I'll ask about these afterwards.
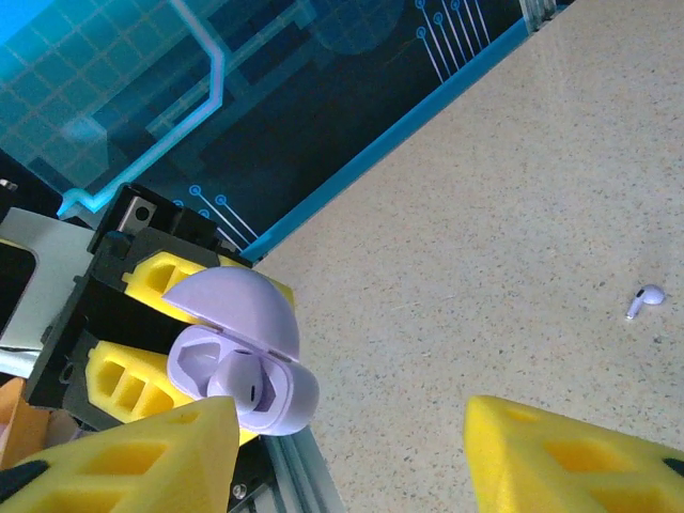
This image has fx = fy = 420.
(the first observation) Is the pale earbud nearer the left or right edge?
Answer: Right.
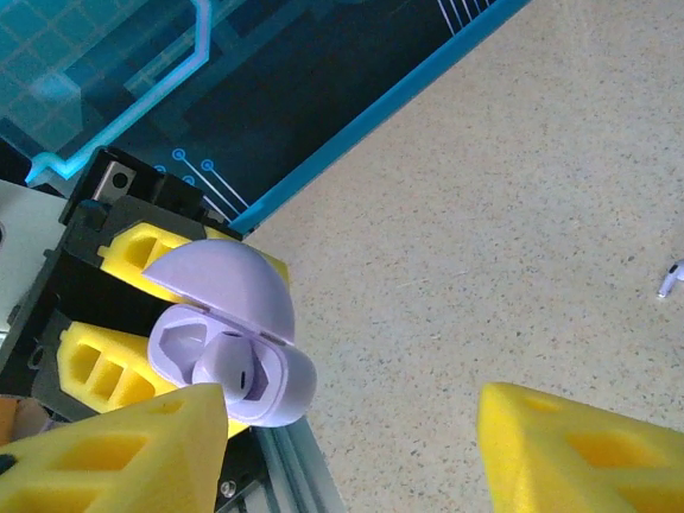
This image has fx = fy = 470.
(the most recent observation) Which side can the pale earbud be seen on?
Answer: Right.
